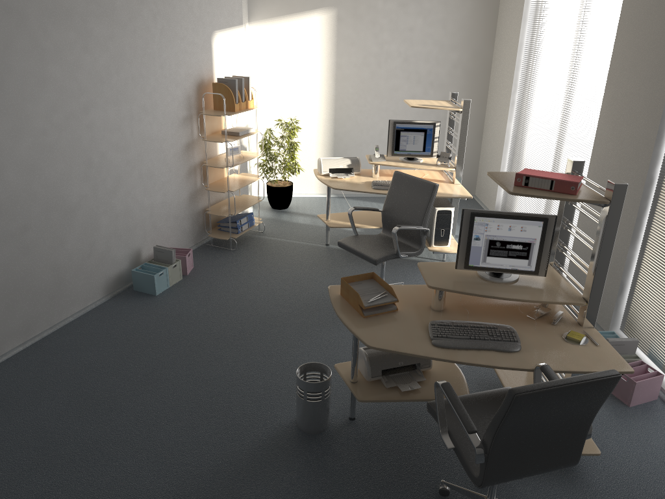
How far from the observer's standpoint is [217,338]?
4.37 m

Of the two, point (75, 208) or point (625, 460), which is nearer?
point (625, 460)

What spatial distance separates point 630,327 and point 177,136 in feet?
13.8

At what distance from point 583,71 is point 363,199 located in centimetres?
315

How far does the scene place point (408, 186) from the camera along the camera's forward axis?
15.9ft

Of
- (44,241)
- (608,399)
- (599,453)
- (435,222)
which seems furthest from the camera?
(435,222)

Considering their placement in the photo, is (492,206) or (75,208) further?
(492,206)

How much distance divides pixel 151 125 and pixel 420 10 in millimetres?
3661

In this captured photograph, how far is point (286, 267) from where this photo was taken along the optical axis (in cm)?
559

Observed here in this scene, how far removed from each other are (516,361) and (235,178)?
4.00m

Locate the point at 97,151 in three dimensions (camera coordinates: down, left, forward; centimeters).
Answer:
(-77, 185, 453)

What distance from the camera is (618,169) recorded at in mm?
4385

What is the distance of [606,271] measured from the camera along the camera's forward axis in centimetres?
309

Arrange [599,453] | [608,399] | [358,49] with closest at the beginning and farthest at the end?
1. [599,453]
2. [608,399]
3. [358,49]

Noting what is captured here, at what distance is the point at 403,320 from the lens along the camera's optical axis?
10.6 feet

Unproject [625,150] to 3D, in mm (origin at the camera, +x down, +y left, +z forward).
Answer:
(-739, -2184, 4300)

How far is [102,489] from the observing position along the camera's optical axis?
3002 millimetres

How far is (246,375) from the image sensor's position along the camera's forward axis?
13.0 ft

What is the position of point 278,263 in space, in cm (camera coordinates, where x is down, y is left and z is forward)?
(14, 53, 567)

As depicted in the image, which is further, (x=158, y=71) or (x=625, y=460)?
(x=158, y=71)

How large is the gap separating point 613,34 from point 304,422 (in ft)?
12.5

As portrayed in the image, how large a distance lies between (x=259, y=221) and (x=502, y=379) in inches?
135

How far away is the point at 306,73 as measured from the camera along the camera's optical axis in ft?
23.2
